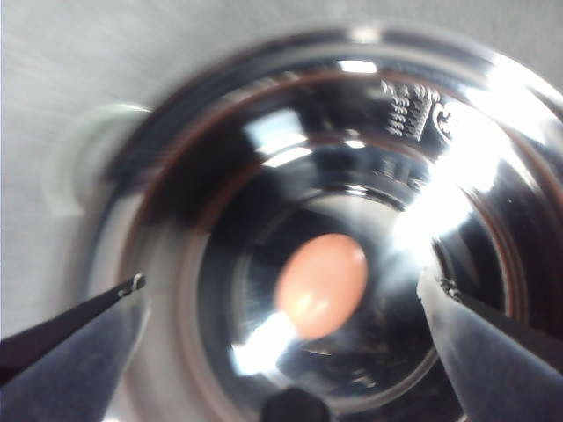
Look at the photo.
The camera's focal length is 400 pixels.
How far must the jaws travel forward to reach the level of the egg? Round it. Don't use digits.
six centimetres
Is the egg right of the gripper or left of it?
right
